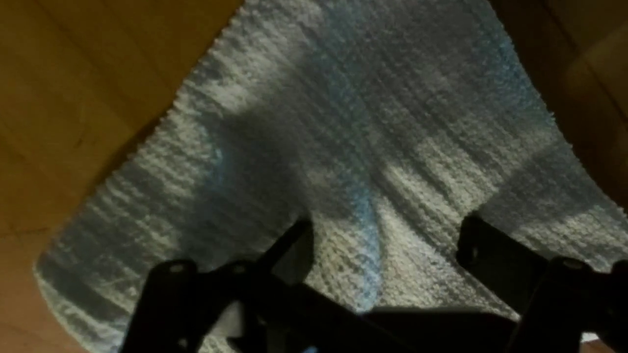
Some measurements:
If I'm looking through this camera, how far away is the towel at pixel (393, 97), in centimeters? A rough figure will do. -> 14
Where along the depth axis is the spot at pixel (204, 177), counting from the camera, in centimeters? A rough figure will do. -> 14
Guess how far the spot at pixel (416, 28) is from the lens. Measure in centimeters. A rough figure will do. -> 14
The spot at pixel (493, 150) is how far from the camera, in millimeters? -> 146
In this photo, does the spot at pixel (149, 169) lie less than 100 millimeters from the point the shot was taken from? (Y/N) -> N
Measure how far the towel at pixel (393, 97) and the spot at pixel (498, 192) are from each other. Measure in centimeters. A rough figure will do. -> 6
